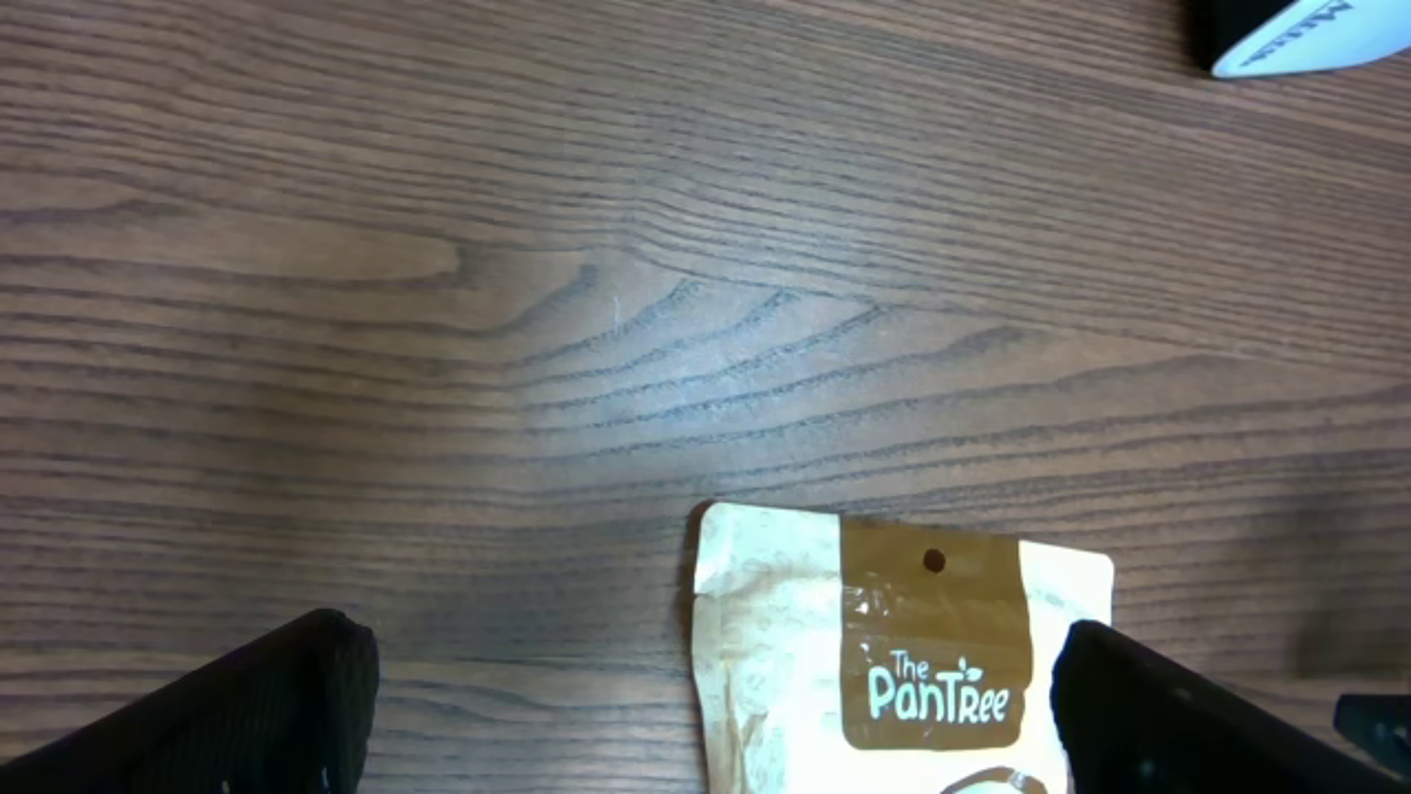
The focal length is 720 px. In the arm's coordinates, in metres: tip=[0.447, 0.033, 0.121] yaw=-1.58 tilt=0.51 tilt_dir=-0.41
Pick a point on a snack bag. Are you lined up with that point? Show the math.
Snack bag: pixel (878, 629)
Where the gripper would land: (617, 511)
Error right in the image ≈ 0.076 m
Error up in the image ≈ -0.033 m
Image right, in the arm's axes = (cos(yaw), sin(yaw)) = (cos(-1.58), sin(-1.58)) = (-0.009, -1.000)
Image up, in the arm's axes = (-sin(yaw), cos(yaw)) = (1.000, -0.009)
Move = error right · image right + error up · image up = 0.076 · (-0.009, -1.000) + (-0.033) · (1.000, -0.009) = (-0.034, -0.076) m
New position = tip + move = (0.447, 0.033) + (-0.034, -0.076) = (0.413, -0.043) m
Length of the move = √((-0.034)² + (-0.076)²) = 0.083 m
Lined up (within 0.02 m)? 0.083 ≥ 0.02, so no
